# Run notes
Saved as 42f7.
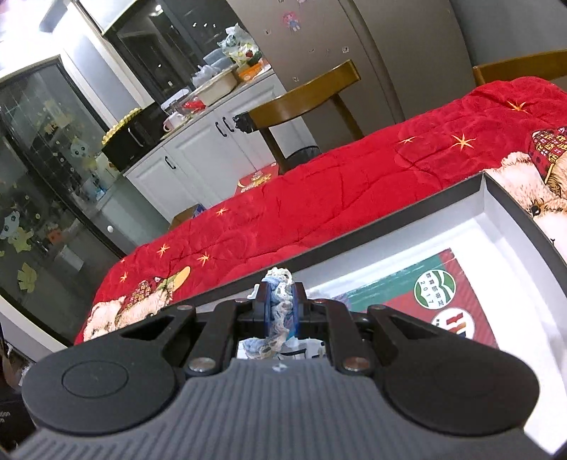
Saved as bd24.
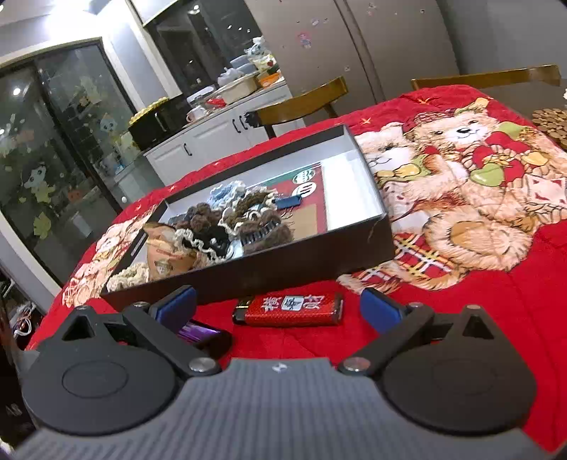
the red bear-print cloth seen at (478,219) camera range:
16.1 centimetres
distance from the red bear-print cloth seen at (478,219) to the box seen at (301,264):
14.3 centimetres
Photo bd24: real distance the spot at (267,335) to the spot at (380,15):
135.6 centimetres
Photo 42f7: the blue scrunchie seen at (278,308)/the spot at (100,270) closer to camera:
the blue scrunchie seen at (278,308)
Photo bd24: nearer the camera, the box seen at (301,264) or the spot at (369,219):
the spot at (369,219)
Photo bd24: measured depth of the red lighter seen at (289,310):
17.2 centimetres
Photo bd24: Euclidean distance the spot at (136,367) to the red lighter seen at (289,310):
13.2 centimetres
